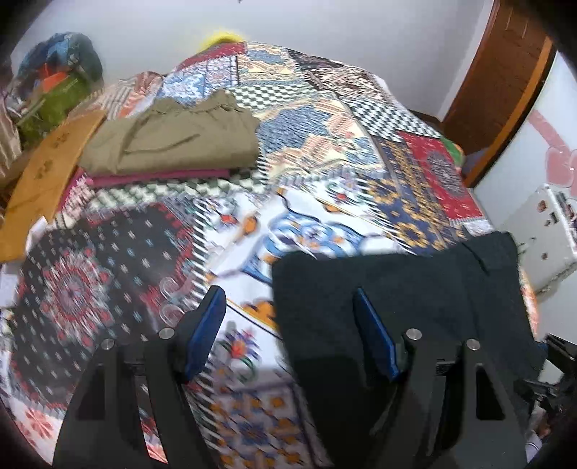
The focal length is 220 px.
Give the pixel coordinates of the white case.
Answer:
(551, 231)

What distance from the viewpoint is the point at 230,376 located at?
0.436 feet

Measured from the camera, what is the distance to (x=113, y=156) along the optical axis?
0.726 feet

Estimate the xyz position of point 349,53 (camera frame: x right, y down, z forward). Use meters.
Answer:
(0.440, -1.292, 1.158)

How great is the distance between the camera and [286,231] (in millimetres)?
200

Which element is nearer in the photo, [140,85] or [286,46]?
[140,85]

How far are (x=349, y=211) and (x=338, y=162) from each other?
0.087 meters

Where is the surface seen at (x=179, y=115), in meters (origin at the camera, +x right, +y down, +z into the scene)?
(-0.175, -0.186, 0.286)

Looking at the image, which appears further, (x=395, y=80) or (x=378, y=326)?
(x=395, y=80)

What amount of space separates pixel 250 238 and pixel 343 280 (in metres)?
0.107

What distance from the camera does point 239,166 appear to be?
0.263 m

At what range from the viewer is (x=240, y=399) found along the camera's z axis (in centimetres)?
11.9

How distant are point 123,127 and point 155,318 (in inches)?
11.51

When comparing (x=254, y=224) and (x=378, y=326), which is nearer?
(x=378, y=326)

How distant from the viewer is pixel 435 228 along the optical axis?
0.754ft

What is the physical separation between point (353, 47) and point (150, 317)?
1.793m

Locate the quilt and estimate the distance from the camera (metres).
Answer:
[118, 259], 0.160 metres

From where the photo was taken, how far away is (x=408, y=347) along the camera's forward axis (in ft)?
0.206

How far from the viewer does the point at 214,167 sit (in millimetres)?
257
